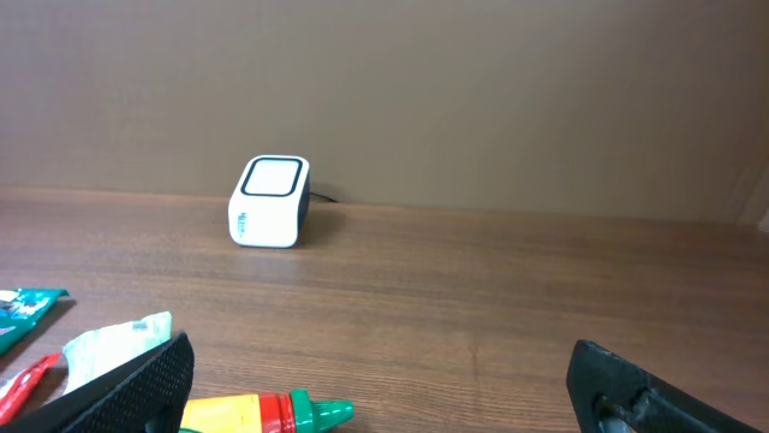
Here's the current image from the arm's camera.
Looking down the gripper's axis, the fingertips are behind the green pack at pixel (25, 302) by 0.228 m.
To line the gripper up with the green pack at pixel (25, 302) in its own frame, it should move 0.342 m to the left and 0.159 m down.
